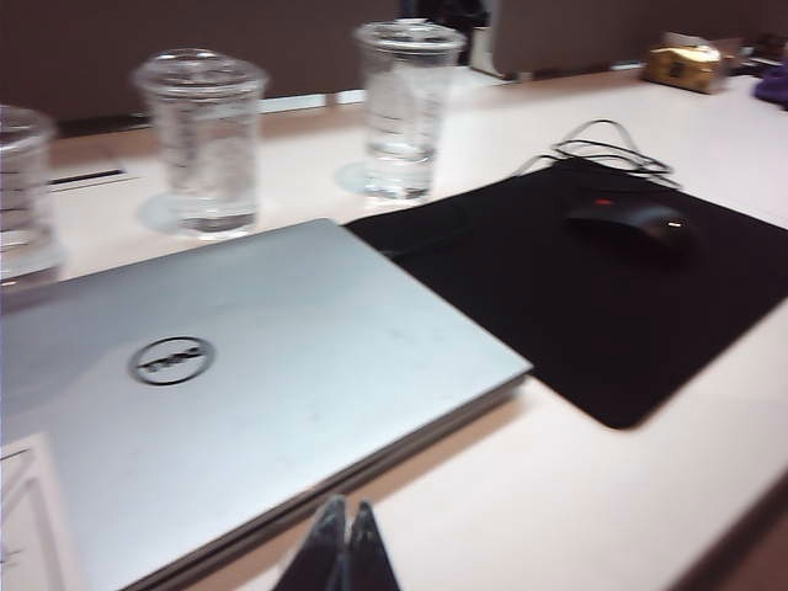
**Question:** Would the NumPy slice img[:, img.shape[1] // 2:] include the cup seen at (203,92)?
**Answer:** no

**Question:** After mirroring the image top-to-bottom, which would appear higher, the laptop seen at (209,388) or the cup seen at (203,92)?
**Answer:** the laptop

